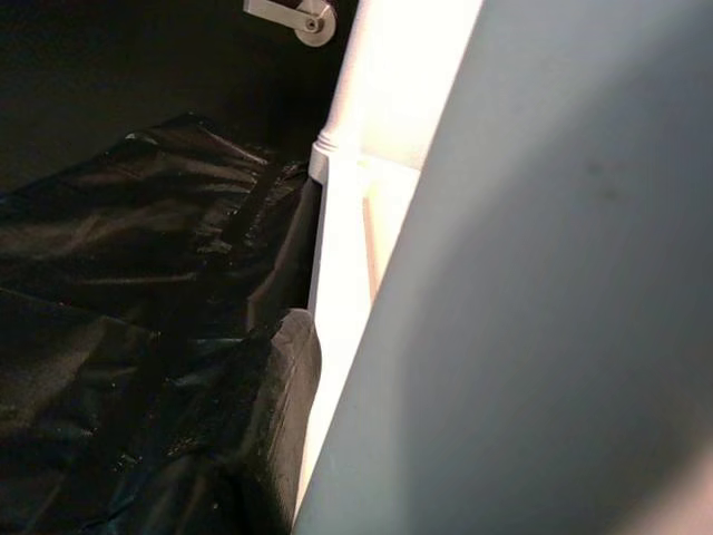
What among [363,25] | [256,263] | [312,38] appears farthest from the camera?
[312,38]

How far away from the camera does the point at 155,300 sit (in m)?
0.26

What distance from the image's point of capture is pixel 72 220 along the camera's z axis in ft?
0.95

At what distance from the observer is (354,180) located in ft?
1.50

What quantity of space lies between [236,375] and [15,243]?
255 mm

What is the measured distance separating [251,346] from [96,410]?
0.16 metres

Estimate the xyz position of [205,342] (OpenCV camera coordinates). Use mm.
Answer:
(-87, 42, 251)

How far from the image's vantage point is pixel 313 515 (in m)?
0.07

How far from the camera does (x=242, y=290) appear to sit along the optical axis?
30.6 centimetres

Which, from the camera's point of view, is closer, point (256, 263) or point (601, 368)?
point (601, 368)

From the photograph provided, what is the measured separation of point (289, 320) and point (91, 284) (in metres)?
0.21

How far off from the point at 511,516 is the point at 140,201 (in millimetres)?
344

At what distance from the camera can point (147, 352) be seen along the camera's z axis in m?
0.23

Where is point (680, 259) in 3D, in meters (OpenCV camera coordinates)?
(0.038, -0.001, 0.054)

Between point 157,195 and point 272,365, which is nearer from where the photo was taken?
point 272,365

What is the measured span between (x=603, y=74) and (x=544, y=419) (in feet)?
0.22

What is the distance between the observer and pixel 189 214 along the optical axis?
1.165 feet

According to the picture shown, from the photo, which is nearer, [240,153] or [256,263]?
[256,263]

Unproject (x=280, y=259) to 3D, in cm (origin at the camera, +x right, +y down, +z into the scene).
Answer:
(-6.5, -0.6, 35.7)

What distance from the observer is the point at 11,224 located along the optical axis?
0.27 metres

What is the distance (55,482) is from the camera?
165 millimetres

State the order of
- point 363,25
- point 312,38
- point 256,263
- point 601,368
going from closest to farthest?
point 601,368
point 256,263
point 363,25
point 312,38

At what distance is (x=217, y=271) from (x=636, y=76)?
27.5 centimetres
